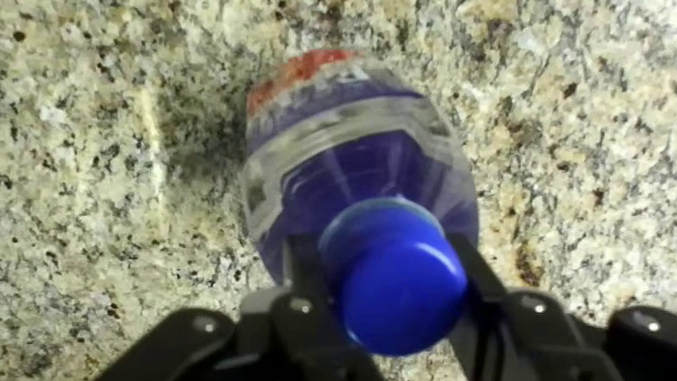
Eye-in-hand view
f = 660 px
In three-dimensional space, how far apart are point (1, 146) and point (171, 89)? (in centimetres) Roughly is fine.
9 centimetres
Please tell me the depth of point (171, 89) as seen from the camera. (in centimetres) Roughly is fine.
32 centimetres
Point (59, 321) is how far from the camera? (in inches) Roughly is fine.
14 inches
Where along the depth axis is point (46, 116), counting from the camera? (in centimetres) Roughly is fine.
32 centimetres
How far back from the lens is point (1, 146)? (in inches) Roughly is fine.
13 inches
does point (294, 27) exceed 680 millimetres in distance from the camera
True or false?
false
